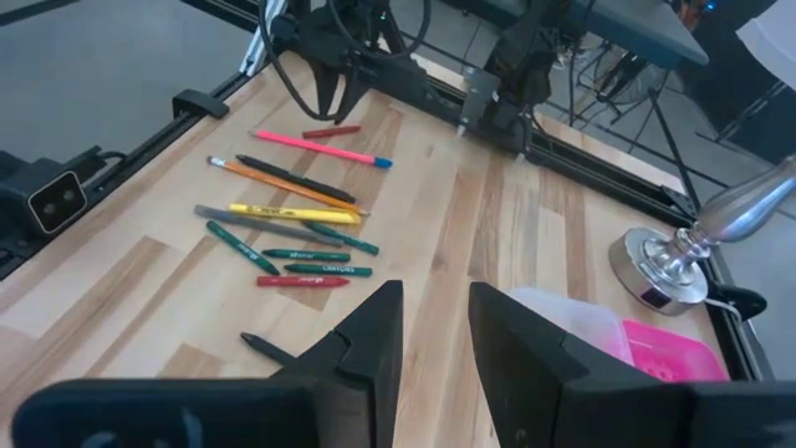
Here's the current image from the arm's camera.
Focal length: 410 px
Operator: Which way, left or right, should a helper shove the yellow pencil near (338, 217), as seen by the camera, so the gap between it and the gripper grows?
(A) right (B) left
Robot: (B) left
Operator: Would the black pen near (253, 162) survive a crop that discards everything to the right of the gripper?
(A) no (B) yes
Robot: (B) yes
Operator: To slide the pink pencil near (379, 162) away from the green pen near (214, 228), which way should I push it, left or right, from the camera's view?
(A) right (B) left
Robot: (A) right
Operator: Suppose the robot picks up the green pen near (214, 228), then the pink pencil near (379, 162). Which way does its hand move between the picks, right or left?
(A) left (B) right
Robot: (B) right
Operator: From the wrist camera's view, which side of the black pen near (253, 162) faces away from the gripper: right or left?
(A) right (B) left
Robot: (B) left
